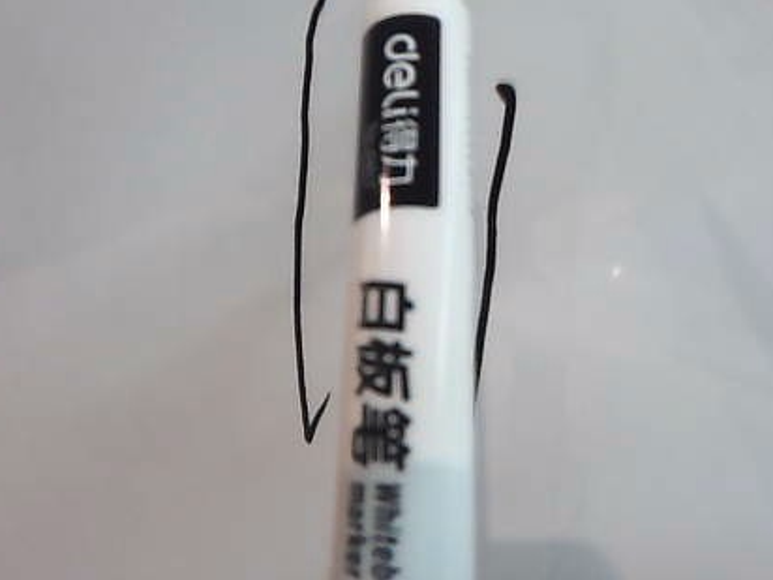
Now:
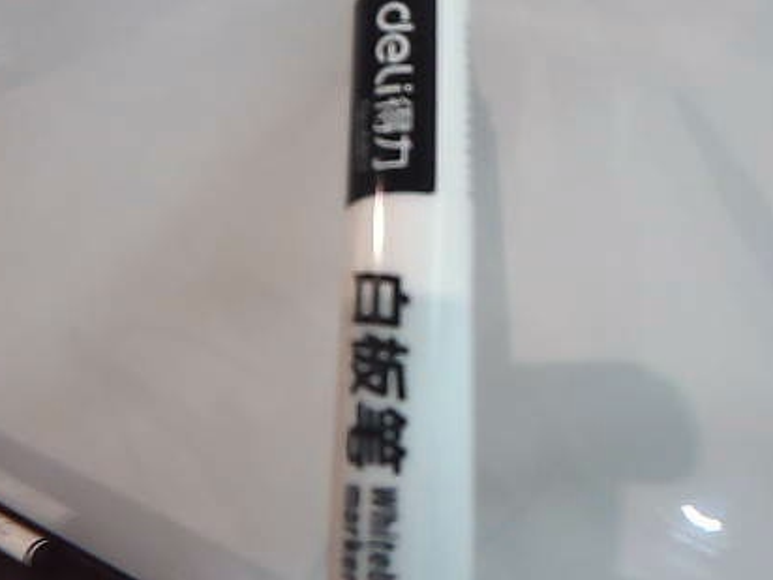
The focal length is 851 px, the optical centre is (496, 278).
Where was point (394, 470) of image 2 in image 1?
moved
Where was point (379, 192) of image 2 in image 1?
moved
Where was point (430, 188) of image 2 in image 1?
moved
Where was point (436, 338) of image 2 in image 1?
moved
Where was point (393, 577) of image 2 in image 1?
moved
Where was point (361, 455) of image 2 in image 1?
on the gripper
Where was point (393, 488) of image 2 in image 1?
moved
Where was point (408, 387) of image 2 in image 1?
moved
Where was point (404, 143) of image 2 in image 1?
moved
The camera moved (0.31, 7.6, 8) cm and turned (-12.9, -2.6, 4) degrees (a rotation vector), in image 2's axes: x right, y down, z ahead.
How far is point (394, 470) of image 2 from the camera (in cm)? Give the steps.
Match in image 1: it moved, so can't triangulate
Depth by eye: about 8.6 cm
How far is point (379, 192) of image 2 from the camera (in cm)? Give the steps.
Match in image 1: it moved, so can't triangulate
Depth by eye: about 9.4 cm
